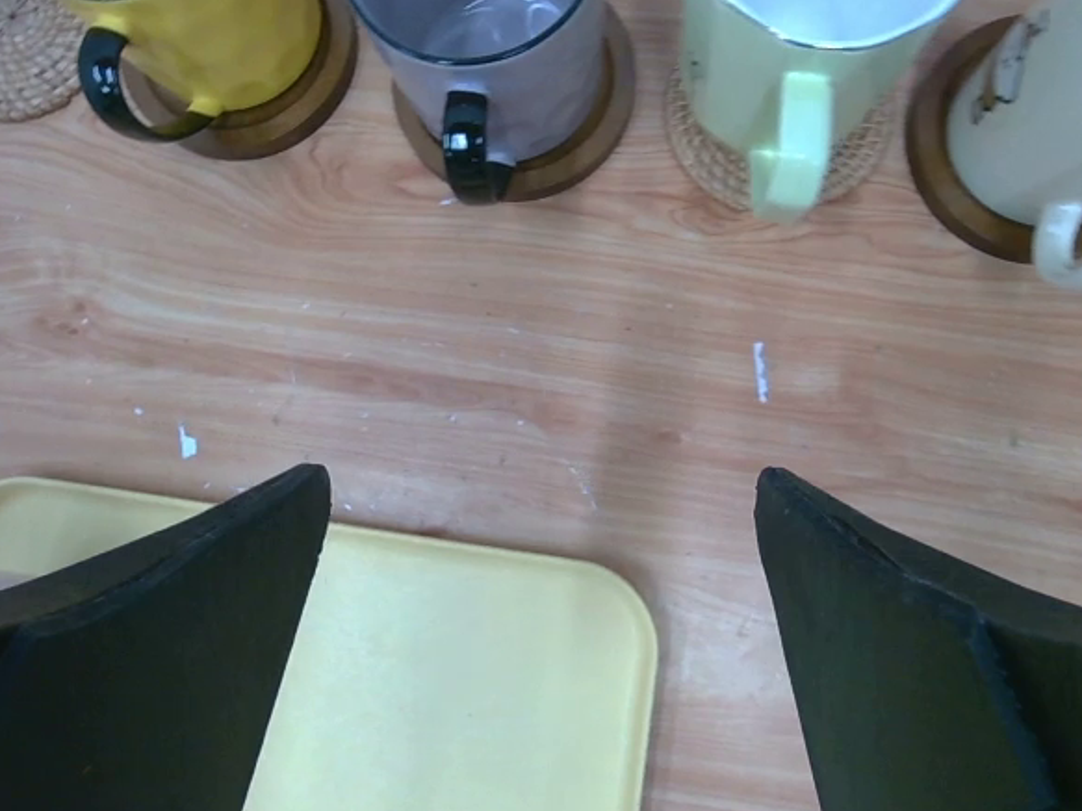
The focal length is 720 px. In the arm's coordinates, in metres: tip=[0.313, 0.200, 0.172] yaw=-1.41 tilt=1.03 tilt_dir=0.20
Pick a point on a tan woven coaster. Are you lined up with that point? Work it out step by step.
Tan woven coaster: pixel (28, 34)
Spot straight below the gripper: (578, 500)
Gap right in the picture ≈ -0.265 m
Gap up in the picture ≈ 0.222 m
Picture right, in the arm's axes = (cos(yaw), sin(yaw)) = (cos(-1.41), sin(-1.41)) = (0.160, -0.987)
Picture up, in the arm's axes = (-sin(yaw), cos(yaw)) = (0.987, 0.160)
Move = gap right × picture right + gap up × picture up = -0.265 × (0.160, -0.987) + 0.222 × (0.987, 0.160) = (0.177, 0.297) m
Goal = tip + move = (0.313, 0.200) + (0.177, 0.297) = (0.490, 0.497) m
Distance to move = √(0.177² + 0.297²) = 0.346 m
Lined up (within 0.02 m)? 0.346 ≥ 0.02, so no
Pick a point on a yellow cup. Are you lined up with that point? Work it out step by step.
Yellow cup: pixel (218, 25)
Spot straight below the gripper: (578, 500)
Gap right in the picture ≈ -0.131 m
Gap up in the picture ≈ 0.176 m
Picture right, in the arm's axes = (cos(yaw), sin(yaw)) = (cos(-1.41), sin(-1.41)) = (0.160, -0.987)
Picture up, in the arm's axes = (-sin(yaw), cos(yaw)) = (0.987, 0.160)
Move = gap right × picture right + gap up × picture up = -0.131 × (0.160, -0.987) + 0.176 × (0.987, 0.160) = (0.153, 0.157) m
Goal = tip + move = (0.313, 0.200) + (0.153, 0.157) = (0.466, 0.357) m
Distance to move = √(0.153² + 0.157²) = 0.219 m
Lined up (within 0.02 m)? 0.219 ≥ 0.02, so no
